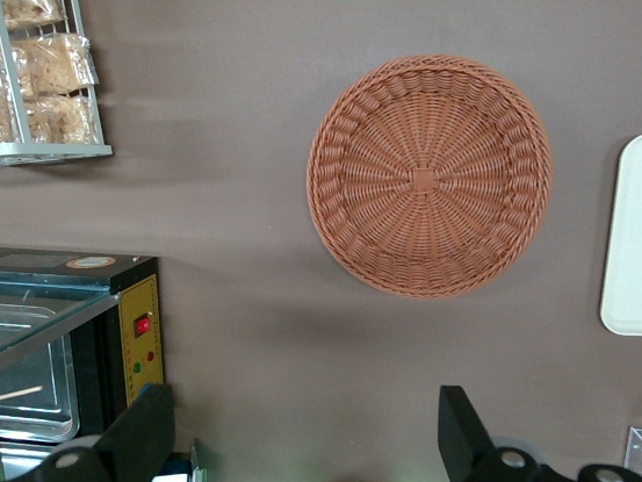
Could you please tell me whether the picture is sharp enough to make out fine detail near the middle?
Yes, the picture is reasonably sharp and fine detail near the middle is visible.
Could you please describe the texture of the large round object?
A woven, wicker-like texture
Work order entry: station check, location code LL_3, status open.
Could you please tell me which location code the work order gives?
The work order gives the location code LL_3.
Along the viewing direction, how far away is pixel (368, 321)?
Roughly 645 millimeters
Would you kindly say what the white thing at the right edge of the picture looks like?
A white, round-cornered tray or board
Check if the basket @ (430, 175) is closer to camera than pixel (204, 409). Write 1 for yes and 0 for no.
1
Can you measure pixel (368, 321) to the basket @ (430, 175)?
Roughly 223 millimeters
